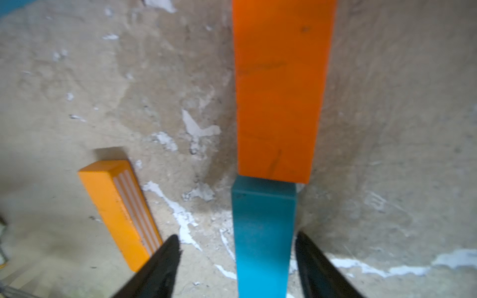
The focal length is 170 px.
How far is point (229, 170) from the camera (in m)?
0.090
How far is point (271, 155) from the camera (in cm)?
6.5
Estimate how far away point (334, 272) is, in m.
0.068
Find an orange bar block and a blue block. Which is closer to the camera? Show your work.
Orange bar block: pixel (282, 30), depth ~ 4.9 cm
Blue block: pixel (264, 200), depth ~ 7.3 cm
Depths: 4.9 < 7.3
Closer to the camera: orange bar block
